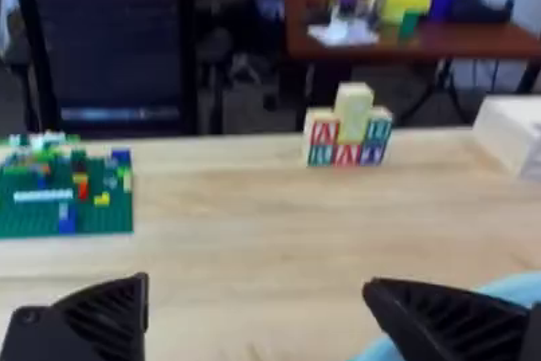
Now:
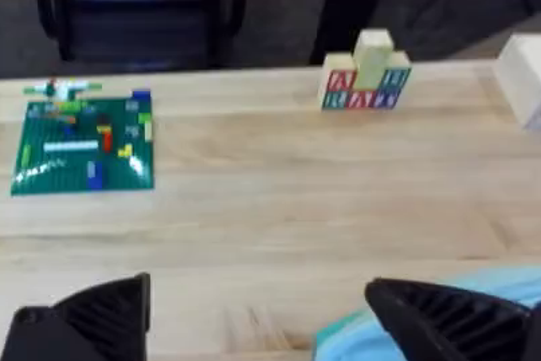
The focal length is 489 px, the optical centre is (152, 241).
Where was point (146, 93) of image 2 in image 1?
[126, 151]
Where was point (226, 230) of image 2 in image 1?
[215, 269]
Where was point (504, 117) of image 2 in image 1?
[494, 170]
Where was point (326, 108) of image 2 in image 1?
[312, 164]
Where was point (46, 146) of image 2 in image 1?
[16, 196]
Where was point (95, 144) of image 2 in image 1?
[70, 193]
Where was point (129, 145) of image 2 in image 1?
[107, 194]
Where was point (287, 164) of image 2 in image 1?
[278, 209]
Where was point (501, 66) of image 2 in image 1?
[480, 130]
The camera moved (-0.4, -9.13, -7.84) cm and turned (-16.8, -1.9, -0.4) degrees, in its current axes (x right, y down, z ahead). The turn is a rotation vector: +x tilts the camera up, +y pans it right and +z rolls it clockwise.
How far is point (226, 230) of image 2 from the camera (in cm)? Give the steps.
Same point in image 1: (215, 269)
Lens distortion: small
Without the rotation = (215, 269) rotated by (16.8, 1.9, 0.4) degrees = (234, 124)
Shift in y = 124 - 230 = -106 px
Pixels from centre = 124 - 241 = -117 px
Depth = (focal length · move down - pixels from centre · move ahead) / shift = (489 · (-9.13) - (-117) · (-7.84)) / (-106) = (-4464.57 - 917.28) / (-106) = -5381.85 / (-106) = 50.8 cm
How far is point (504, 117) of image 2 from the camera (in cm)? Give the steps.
Same point in image 1: (494, 170)
Lens distortion: small
Without the rotation = (494, 170) rotated by (16.8, 1.9, 0.4) degrees = (554, 11)
Shift in y = 11 - 117 = -106 px
Pixels from centre = 11 - 241 = -230 px
Depth = (focal length · move down - pixels from centre · move ahead) / shift = (489 · (-9.13) - (-230) · (-7.84)) / (-106) = (-4464.57 - 1803.2) / (-106) = -6267.77 / (-106) = 59.1 cm
